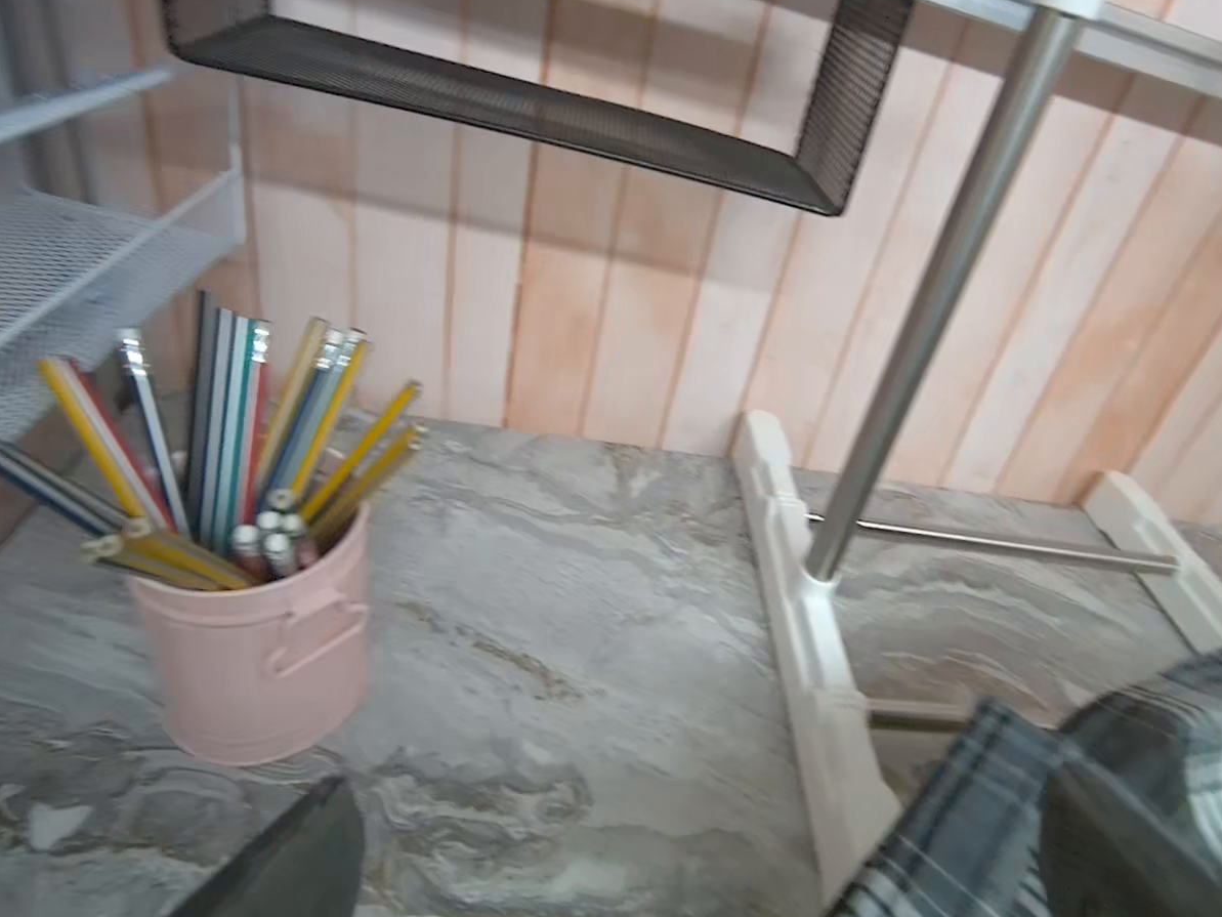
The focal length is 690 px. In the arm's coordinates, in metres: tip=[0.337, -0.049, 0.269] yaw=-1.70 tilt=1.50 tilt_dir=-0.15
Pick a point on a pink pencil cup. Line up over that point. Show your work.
Pink pencil cup: pixel (264, 655)
Where the gripper would land: below the picture
Error right in the picture ≈ -0.148 m
Error up in the picture ≈ 0.142 m
Picture right, in the arm's axes = (cos(yaw), sin(yaw)) = (cos(-1.70), sin(-1.70)) = (-0.129, -0.992)
Picture up, in the arm's axes = (-sin(yaw), cos(yaw)) = (0.992, -0.129)
Move = error right × picture right + error up × picture up = -0.148 × (-0.129, -0.992) + 0.142 × (0.992, -0.129) = (0.160, 0.128) m
Target = tip + move = (0.337, -0.049) + (0.160, 0.128) = (0.497, 0.079) m
Distance to move = √(0.160² + 0.128²) = 0.205 m
Already lined up (within 0.02 m)? 0.205 ≥ 0.02, so no
